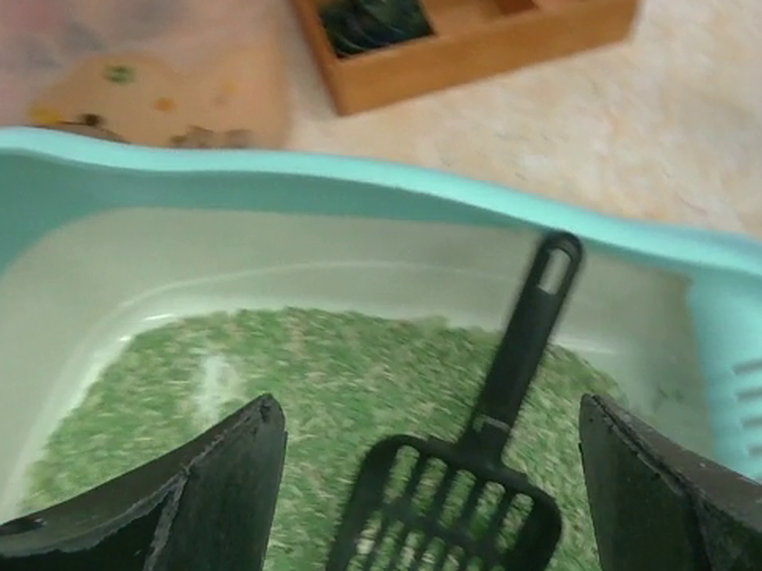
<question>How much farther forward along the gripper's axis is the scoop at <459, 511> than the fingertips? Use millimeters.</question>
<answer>53</answer>
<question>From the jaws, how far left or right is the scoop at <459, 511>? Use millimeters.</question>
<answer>right: 14</answer>
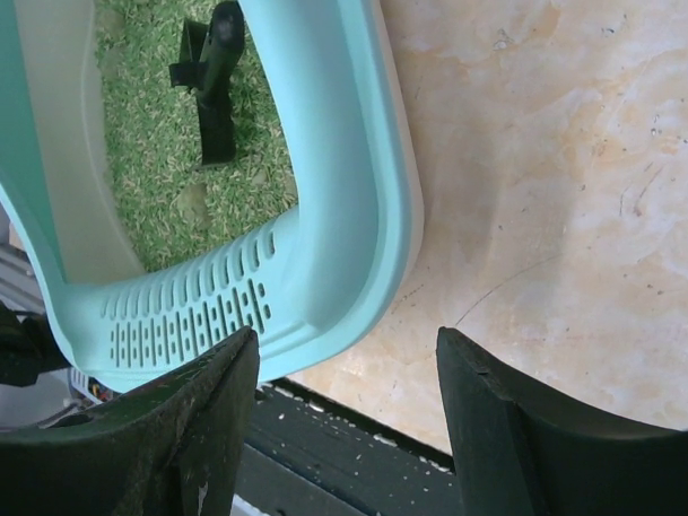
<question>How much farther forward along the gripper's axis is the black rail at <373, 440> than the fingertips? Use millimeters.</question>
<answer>35</answer>
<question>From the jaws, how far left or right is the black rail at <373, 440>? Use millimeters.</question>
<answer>right: 13</answer>
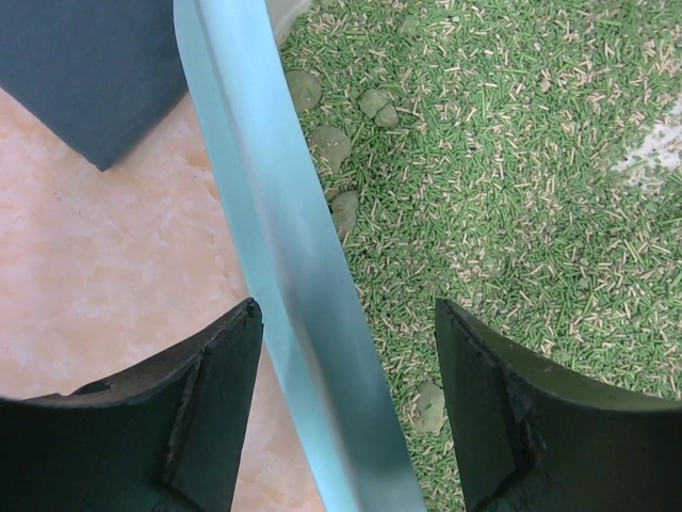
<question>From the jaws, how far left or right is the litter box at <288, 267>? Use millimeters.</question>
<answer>left: 17</answer>
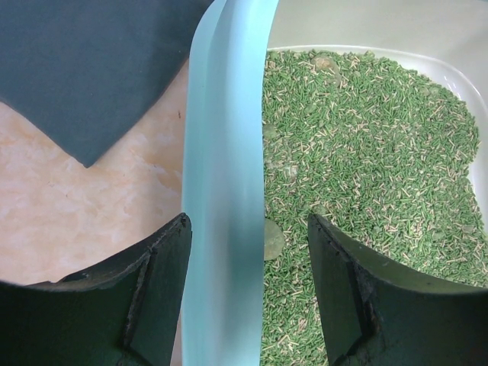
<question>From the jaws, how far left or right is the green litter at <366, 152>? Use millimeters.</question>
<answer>right: 118</answer>
